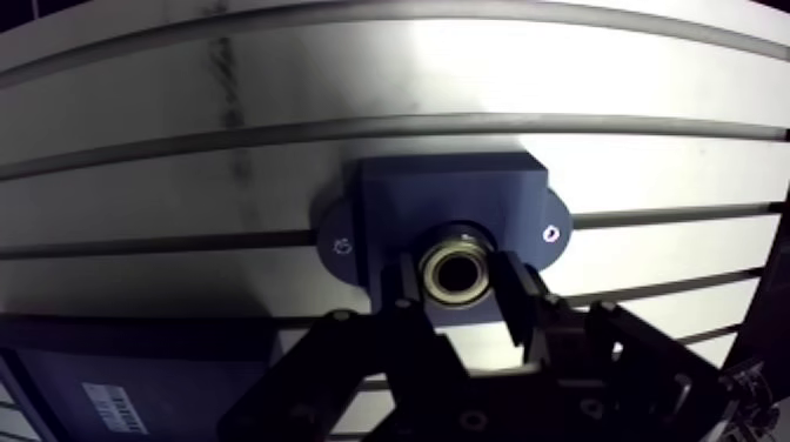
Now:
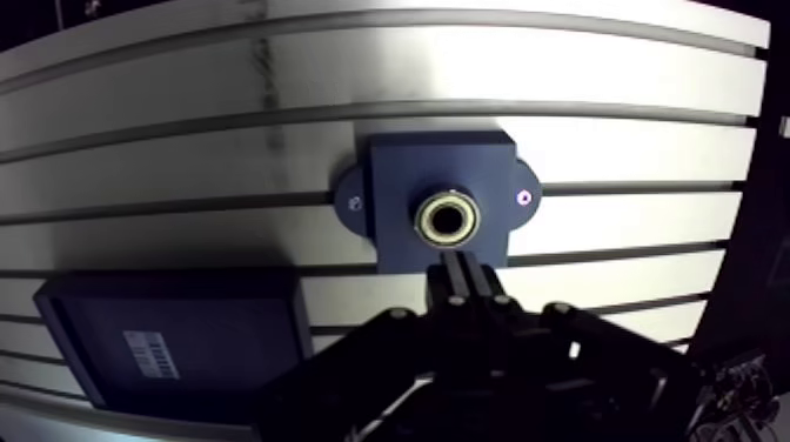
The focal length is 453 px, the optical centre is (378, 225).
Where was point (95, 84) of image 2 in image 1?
[32, 100]
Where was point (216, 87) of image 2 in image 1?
[168, 101]
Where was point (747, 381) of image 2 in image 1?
[747, 389]
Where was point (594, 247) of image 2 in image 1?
[624, 285]
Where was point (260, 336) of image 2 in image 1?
[235, 395]
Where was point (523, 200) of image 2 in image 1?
[550, 237]
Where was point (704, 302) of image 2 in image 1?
[734, 334]
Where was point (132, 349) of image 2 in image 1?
[94, 402]
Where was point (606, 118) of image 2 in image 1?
[644, 134]
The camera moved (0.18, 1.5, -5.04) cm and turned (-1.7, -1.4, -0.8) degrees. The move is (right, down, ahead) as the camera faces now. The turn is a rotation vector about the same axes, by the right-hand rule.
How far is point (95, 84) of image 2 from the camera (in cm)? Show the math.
In image 1: (32, 100)
Lens distortion: too large to triangulate
Depth by eye ≈ 22.3 cm
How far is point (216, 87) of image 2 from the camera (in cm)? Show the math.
In image 1: (168, 101)
Lens distortion: too large to triangulate
Depth by eye ≈ 22.8 cm
